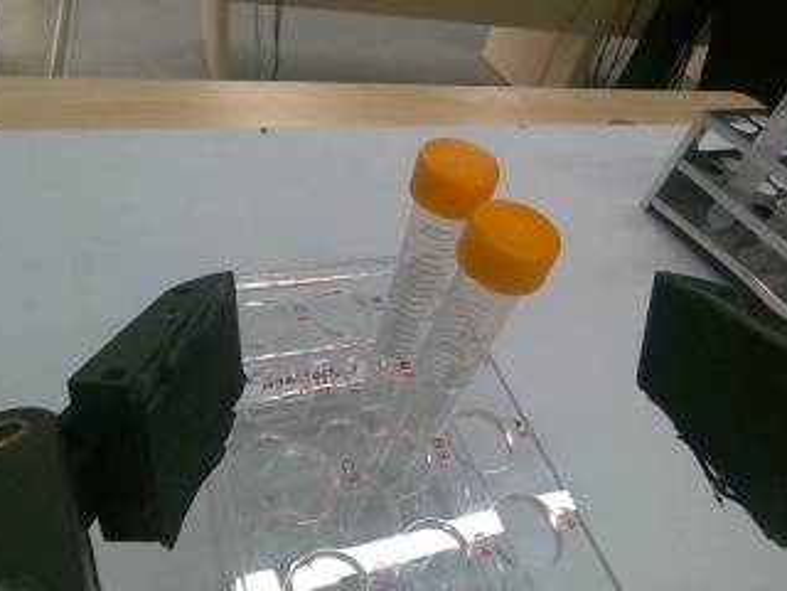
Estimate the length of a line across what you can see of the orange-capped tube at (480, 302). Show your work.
True size ≈ 6.3 cm
Edges: (414, 437), (528, 208)
Size in pixels = √((528 − 414)² + (437 − 208)²) = 256 px
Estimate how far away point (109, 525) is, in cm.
6.7
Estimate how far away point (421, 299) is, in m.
0.15
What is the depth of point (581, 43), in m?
1.70
